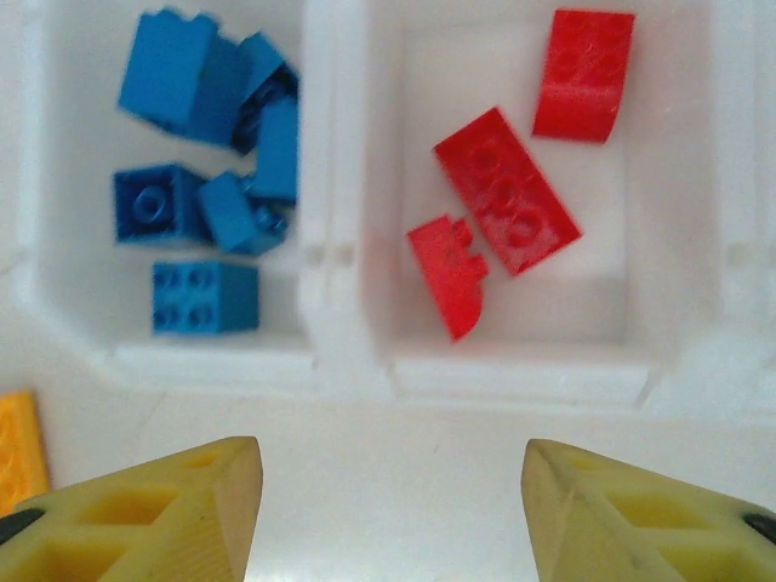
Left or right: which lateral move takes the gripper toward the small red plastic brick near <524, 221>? Right
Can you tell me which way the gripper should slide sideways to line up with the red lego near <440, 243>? Right
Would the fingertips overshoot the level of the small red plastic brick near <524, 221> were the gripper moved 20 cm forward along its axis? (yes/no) Yes
